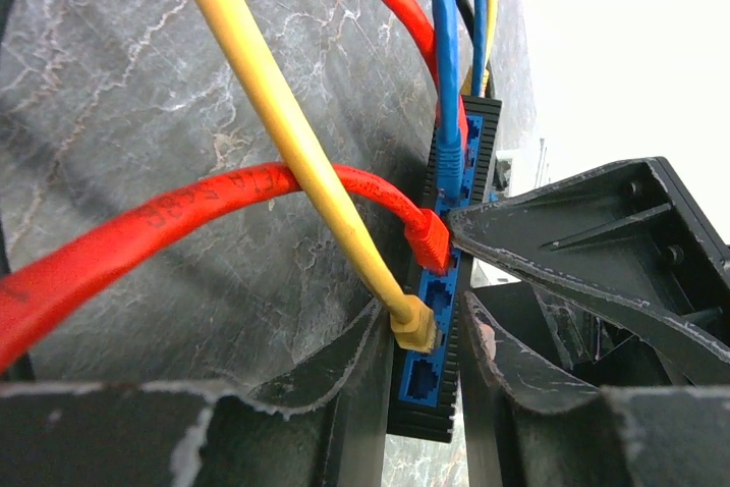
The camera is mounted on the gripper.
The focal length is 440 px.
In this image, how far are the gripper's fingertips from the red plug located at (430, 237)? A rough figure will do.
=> 21 mm
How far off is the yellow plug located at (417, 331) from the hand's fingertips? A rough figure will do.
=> 14 mm
